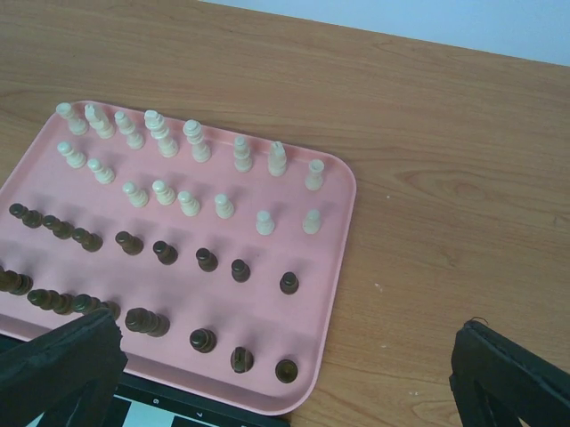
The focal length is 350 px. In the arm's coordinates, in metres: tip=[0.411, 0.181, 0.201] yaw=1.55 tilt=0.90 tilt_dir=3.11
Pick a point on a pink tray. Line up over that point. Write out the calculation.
Pink tray: pixel (250, 315)
Going straight down, the gripper lands at: (287, 364)
Offset right in the image ≈ -0.030 m
Offset up in the image ≈ 0.036 m
Image right, in the arm's axes = (cos(yaw), sin(yaw)) = (cos(1.55), sin(1.55)) = (0.021, 1.000)
Image up, in the arm's axes = (-sin(yaw), cos(yaw)) = (-1.000, 0.021)
Move = offset right * image right + offset up * image up = -0.030 * (0.021, 1.000) + 0.036 * (-1.000, 0.021) = (-0.037, -0.029) m
Target = tip + move = (0.411, 0.181) + (-0.037, -0.029) = (0.374, 0.152) m
Length of the move = sqrt((-0.037)^2 + (-0.029)^2) = 0.047 m
Lined up already (within 0.02 m)? 0.047 >= 0.02, so no
